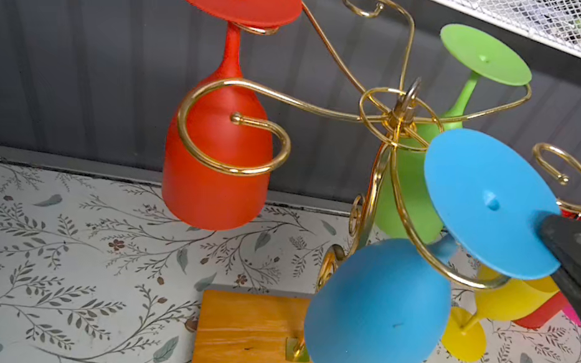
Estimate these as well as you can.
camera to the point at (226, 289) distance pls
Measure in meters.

0.518 meters.

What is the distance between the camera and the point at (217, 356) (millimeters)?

442 millimeters.

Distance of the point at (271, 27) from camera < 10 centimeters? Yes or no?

No.

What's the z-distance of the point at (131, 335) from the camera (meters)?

0.465 meters.

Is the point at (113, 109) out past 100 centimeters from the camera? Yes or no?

No.

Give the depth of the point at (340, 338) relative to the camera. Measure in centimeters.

24.6 centimeters.

